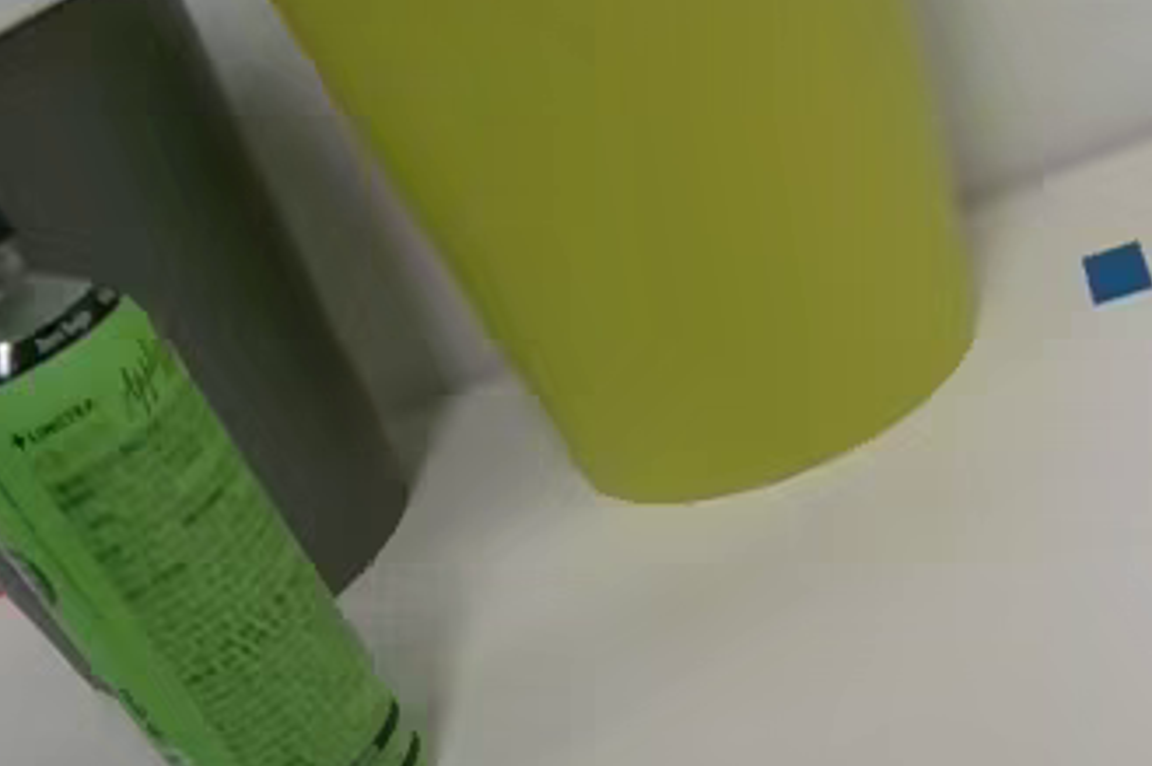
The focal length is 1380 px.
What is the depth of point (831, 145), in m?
0.404
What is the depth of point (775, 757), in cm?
34.5
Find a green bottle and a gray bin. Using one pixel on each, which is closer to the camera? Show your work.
Green bottle: pixel (75, 435), depth ≈ 32.0 cm
Gray bin: pixel (110, 131), depth ≈ 43.8 cm
Compare the depths: 32.0 < 43.8
Closer: green bottle
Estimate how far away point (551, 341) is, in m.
0.447
